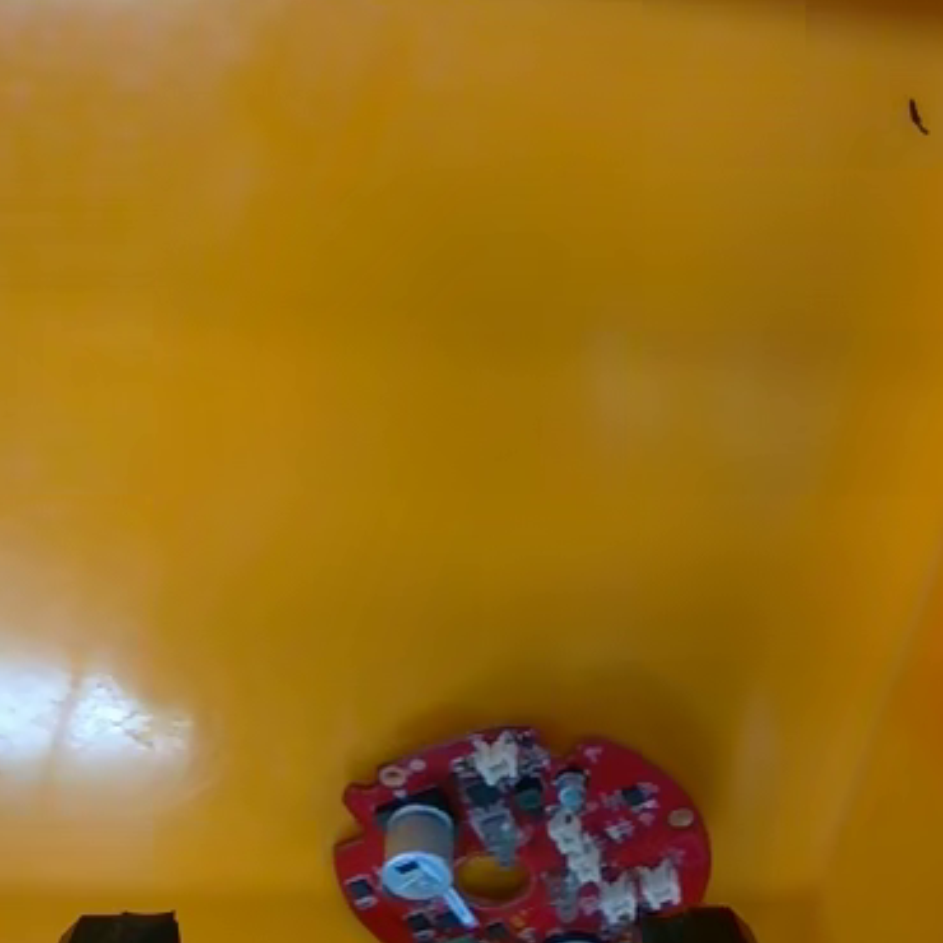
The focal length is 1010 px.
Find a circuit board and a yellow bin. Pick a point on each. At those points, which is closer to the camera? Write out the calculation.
Circuit board: pixel (592, 837), depth: about 23.6 cm
Yellow bin: pixel (261, 253), depth: about 18.9 cm
Compare the depths: 18.9 < 23.6
Closer to the camera: yellow bin
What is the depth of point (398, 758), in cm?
23.3
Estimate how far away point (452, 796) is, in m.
0.235
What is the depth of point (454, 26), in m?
0.176
